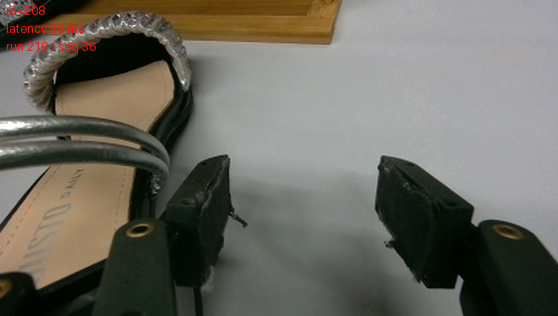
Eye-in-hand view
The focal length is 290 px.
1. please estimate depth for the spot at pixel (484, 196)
12.4 cm.
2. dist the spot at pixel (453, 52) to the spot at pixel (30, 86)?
25.8 cm.
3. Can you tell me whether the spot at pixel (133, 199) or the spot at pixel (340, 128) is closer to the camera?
The spot at pixel (133, 199).
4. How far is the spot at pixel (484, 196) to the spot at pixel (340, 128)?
7.3 cm.
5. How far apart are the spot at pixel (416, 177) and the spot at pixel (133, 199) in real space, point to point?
9.0 cm.
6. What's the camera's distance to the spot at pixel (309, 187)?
13.9 cm.
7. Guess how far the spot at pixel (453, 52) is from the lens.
17.8 cm.
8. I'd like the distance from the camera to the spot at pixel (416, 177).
8.2 cm.
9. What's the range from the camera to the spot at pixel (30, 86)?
16.9 cm.
